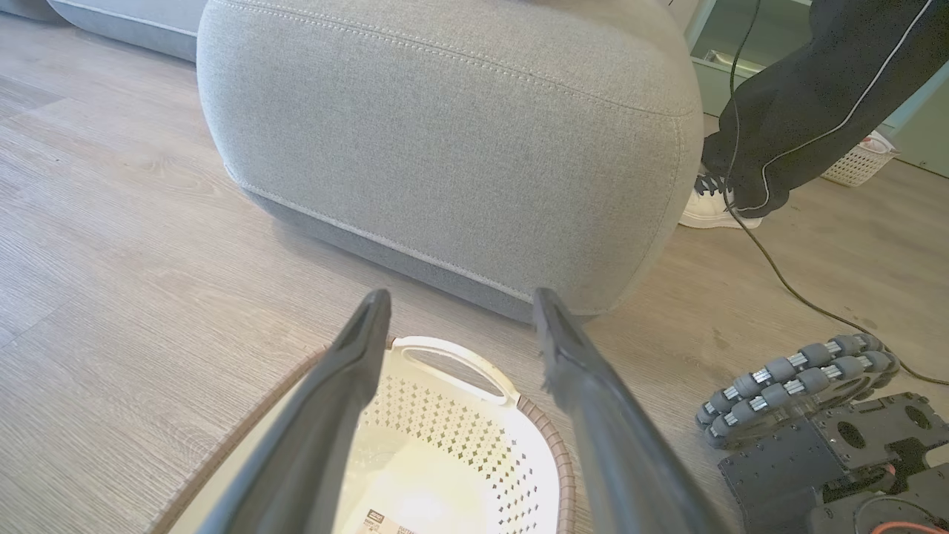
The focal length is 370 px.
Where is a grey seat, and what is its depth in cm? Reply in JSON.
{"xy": [465, 134], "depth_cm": 33.0}
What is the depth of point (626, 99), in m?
0.299
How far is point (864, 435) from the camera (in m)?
0.300
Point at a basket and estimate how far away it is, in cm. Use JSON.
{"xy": [858, 165], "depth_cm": 110.6}
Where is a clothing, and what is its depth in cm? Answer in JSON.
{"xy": [821, 97], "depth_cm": 59.1}
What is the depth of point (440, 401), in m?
0.334
